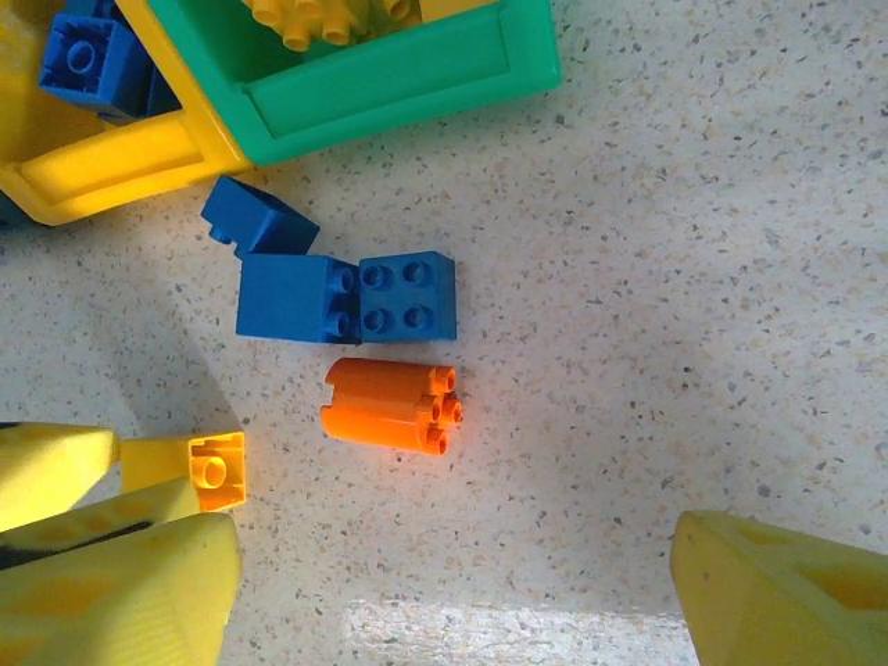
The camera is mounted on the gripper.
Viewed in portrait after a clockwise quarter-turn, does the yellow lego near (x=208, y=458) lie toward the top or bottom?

top

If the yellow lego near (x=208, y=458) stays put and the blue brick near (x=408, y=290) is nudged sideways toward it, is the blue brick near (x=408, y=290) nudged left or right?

left

